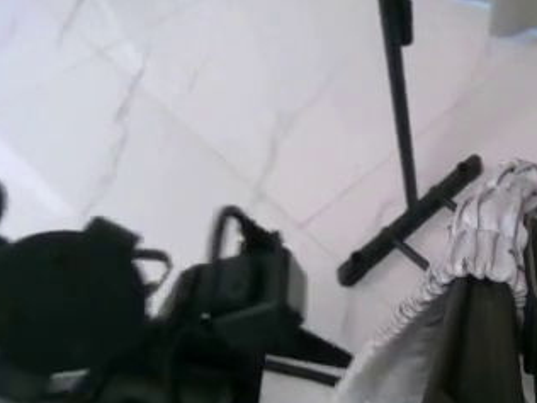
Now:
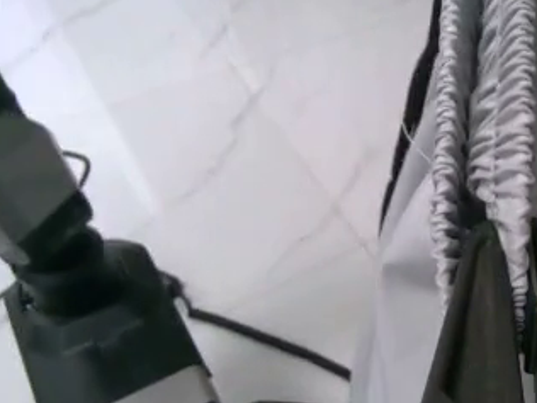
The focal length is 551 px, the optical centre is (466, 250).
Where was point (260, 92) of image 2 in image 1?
[141, 74]
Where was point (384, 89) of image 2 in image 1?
[284, 42]
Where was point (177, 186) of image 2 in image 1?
[70, 204]
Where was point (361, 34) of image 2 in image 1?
out of view
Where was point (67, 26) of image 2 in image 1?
out of view
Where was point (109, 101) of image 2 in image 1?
out of view
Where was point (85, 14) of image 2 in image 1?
out of view
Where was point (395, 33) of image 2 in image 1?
out of view
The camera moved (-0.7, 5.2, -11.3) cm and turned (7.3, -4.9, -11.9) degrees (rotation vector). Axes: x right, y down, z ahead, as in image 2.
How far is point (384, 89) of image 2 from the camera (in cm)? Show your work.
Same point in image 1: (284, 42)
Lens distortion: small
With the camera's turn undone = (284, 42) rotated by (-7.3, 4.9, 11.9) degrees = (377, 96)
Disparity in x = 377 - 384 = -7 px, too small to triangulate
Depth by eye ≈ 167.4 cm
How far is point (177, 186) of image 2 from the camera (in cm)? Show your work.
Same point in image 1: (70, 204)
Lens distortion: too large to triangulate
Depth by eye ≈ 135.7 cm
